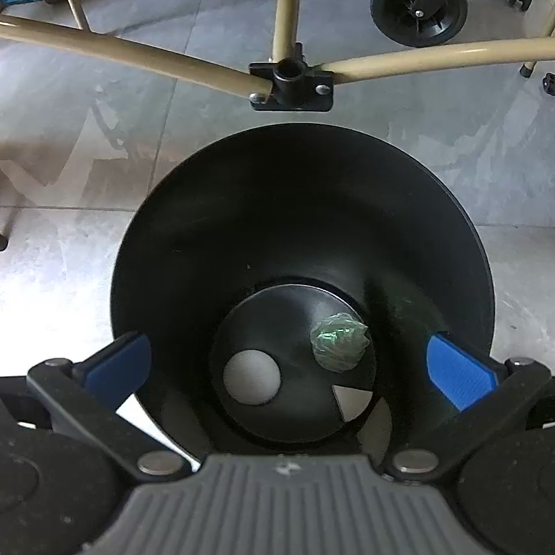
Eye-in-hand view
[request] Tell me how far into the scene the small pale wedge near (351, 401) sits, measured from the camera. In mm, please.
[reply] About 433 mm.
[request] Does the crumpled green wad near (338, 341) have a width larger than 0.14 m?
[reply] Nope.
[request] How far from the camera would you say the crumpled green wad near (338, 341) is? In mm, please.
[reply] About 438 mm.
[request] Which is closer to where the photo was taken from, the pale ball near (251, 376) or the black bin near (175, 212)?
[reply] The black bin.
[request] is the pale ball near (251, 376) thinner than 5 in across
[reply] Yep.
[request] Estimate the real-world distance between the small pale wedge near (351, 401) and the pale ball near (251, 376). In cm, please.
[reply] About 11 cm.
